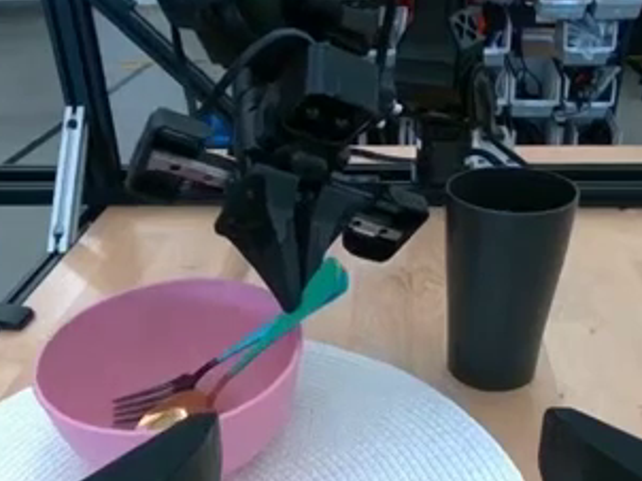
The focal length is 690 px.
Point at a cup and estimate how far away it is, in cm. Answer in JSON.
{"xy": [500, 222], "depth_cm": 38.5}
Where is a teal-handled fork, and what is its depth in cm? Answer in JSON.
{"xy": [330, 282], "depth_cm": 38.7}
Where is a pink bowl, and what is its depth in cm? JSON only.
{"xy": [145, 337], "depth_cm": 43.2}
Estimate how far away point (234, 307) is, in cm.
43.5
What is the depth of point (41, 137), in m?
3.31
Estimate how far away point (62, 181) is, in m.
0.67
